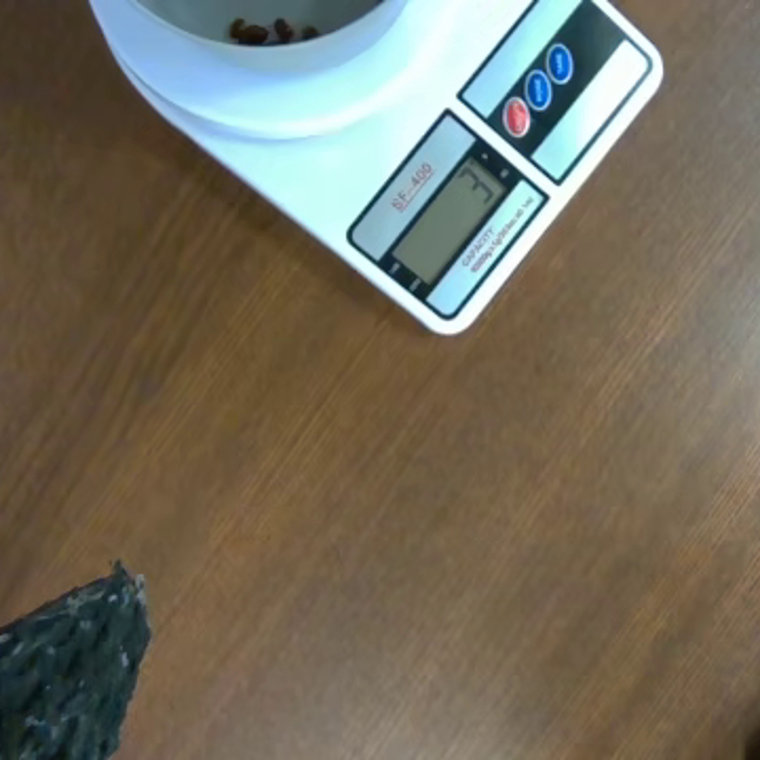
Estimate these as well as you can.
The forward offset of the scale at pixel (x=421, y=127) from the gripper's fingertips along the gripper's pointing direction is 22.4 cm.
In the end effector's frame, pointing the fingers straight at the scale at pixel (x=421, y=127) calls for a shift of 2.2 cm to the left and 4.2 cm up.
